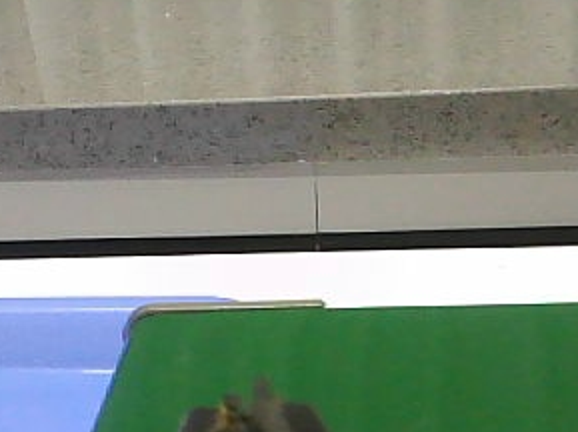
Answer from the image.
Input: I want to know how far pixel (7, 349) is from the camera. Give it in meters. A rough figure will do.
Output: 0.46
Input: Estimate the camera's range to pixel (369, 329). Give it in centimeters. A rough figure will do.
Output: 36
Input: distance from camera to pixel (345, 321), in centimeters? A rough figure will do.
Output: 36
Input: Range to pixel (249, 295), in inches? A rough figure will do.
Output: 21
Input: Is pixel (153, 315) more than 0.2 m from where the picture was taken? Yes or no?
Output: yes
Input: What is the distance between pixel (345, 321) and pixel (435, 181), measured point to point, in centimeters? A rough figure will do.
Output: 21
